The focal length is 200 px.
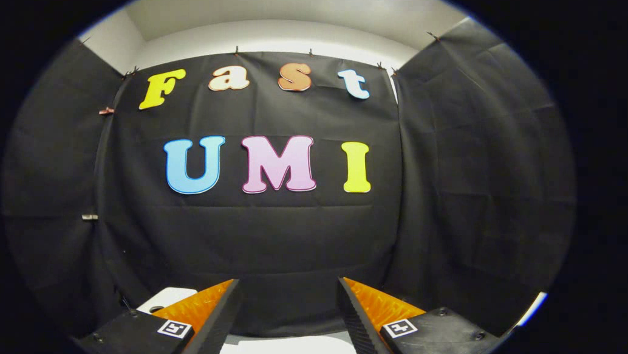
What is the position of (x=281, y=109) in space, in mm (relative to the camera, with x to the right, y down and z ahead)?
(-173, -445, 1063)

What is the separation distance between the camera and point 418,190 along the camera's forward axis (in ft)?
3.38

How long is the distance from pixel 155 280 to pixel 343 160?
1303 mm

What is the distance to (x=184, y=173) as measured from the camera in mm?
832

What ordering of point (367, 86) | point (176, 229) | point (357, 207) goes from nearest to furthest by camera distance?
point (176, 229) < point (357, 207) < point (367, 86)

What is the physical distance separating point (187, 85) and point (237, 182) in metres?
0.84

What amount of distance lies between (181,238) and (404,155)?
52.96 inches

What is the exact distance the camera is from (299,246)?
35.19 inches

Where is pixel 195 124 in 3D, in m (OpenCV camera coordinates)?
(-0.625, -0.346, 0.914)

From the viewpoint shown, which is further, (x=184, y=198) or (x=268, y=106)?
(x=268, y=106)

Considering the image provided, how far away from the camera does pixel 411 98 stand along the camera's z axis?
43.89 inches

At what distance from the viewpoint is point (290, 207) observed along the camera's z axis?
36.25 inches

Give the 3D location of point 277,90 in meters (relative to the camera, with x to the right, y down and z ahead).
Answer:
(-0.201, -0.610, 1.094)

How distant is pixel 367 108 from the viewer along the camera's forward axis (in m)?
1.21

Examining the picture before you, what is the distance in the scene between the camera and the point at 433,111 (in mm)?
939

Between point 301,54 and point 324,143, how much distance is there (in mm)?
879

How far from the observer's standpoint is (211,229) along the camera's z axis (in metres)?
0.80

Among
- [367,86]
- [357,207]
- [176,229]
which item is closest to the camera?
[176,229]

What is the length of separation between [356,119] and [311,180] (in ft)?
1.76

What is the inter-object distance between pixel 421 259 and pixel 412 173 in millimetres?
561

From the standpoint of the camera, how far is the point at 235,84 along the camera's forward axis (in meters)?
1.04

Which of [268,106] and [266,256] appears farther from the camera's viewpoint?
[268,106]
